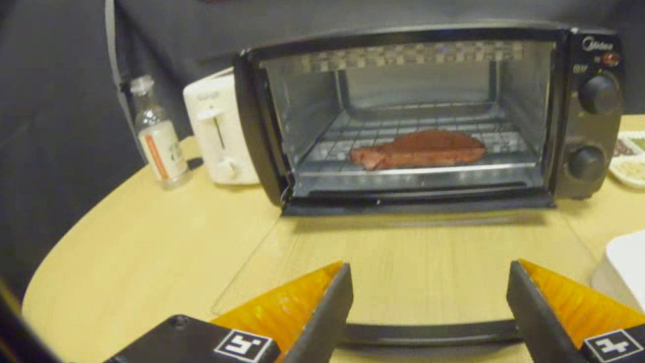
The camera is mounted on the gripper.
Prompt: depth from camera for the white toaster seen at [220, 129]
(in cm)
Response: Estimated at 39.2 centimetres.

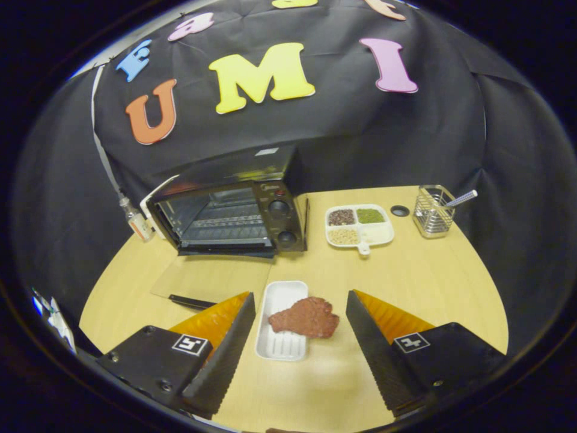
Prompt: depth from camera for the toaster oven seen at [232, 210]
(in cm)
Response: Estimated at 54.0 centimetres.

